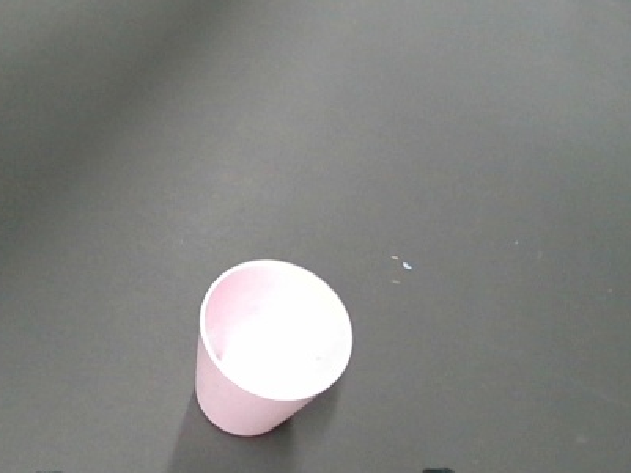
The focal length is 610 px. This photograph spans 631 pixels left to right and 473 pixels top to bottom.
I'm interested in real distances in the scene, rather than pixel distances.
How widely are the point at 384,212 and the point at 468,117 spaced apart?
17.3 centimetres

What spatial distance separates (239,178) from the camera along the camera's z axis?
1.487 feet

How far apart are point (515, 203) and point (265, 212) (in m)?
0.23

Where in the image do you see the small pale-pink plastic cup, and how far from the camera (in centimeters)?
(273, 346), 34.9 centimeters

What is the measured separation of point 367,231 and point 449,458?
6.81 inches

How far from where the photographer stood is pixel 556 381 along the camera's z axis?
43.1cm

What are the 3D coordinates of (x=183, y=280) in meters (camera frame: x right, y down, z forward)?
(-0.085, 0.028, 0.385)

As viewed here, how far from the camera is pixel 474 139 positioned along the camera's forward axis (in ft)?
1.89

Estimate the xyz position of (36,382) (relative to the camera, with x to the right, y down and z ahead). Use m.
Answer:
(-0.150, 0.079, 0.316)

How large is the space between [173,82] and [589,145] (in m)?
0.41

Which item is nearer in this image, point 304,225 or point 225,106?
point 304,225

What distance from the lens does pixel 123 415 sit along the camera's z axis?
32.1 cm

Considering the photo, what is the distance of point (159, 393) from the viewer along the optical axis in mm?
335

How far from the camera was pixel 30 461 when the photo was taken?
29.2 centimetres

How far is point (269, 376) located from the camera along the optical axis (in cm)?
35.2

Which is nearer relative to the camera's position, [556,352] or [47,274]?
[47,274]

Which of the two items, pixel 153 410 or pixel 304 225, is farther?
pixel 304 225

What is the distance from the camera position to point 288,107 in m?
0.52
